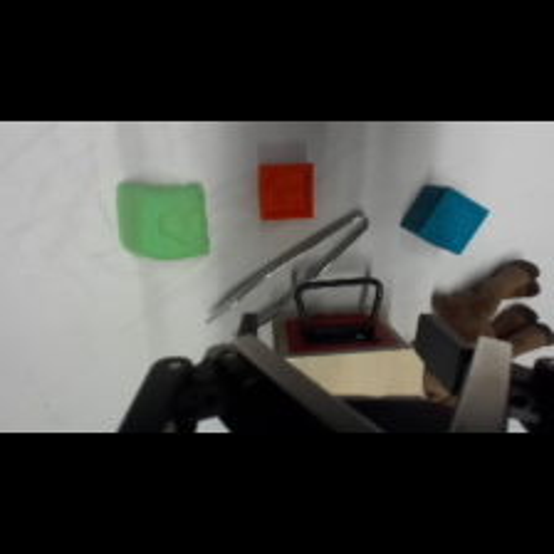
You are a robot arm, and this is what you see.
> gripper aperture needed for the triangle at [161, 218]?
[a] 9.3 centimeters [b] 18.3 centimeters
a
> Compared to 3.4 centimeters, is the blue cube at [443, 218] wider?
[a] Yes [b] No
a
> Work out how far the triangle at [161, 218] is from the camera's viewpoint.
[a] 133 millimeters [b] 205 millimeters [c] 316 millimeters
c
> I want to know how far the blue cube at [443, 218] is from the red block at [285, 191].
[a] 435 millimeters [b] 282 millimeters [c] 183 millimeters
c
